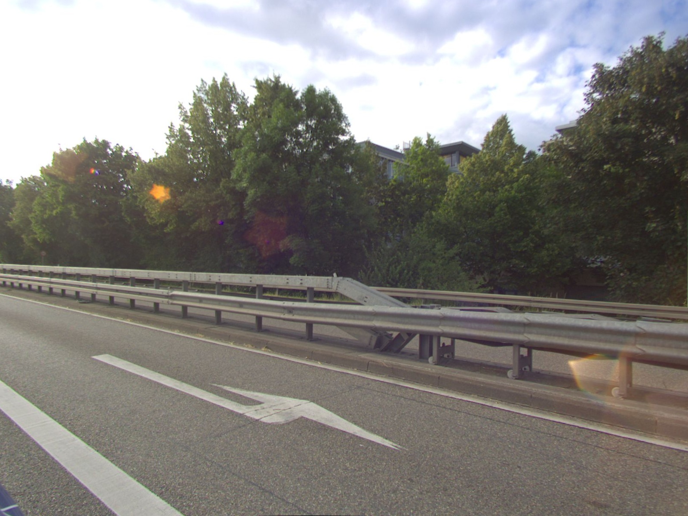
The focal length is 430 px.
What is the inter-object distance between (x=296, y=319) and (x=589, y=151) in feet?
40.4

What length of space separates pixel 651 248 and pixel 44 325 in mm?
18086

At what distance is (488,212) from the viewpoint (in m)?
24.8

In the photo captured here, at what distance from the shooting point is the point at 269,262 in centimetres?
2571

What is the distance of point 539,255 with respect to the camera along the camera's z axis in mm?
23529

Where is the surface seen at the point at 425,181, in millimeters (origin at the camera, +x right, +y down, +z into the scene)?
(6353, -5844, 34043)

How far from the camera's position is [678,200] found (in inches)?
552

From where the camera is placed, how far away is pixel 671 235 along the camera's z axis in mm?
14433

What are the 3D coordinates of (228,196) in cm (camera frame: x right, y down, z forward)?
(-664, -345, 2424)

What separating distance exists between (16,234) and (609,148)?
61.2 meters

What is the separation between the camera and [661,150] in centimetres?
1410

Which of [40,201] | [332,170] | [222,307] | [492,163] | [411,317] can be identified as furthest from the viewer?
[40,201]

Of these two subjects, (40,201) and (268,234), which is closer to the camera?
(268,234)

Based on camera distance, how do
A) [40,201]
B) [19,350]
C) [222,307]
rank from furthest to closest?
[40,201]
[222,307]
[19,350]

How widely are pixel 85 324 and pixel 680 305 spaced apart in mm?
16803

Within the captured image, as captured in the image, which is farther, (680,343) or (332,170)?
(332,170)

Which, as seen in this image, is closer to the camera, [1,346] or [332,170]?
[1,346]

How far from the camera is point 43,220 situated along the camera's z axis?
40896 mm

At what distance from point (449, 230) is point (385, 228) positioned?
11.7 metres

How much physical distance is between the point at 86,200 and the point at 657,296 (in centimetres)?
4405

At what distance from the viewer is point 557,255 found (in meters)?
23.5

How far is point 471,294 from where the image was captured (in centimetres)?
1783

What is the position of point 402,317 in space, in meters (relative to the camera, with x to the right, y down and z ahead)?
(0.78, 0.79, 5.90)
